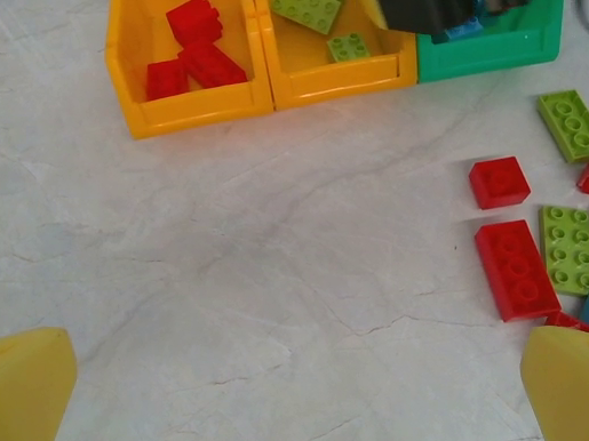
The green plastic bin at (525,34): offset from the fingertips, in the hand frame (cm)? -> Right: 19.0 cm; up: 2.1 cm; forward: 31.3 cm
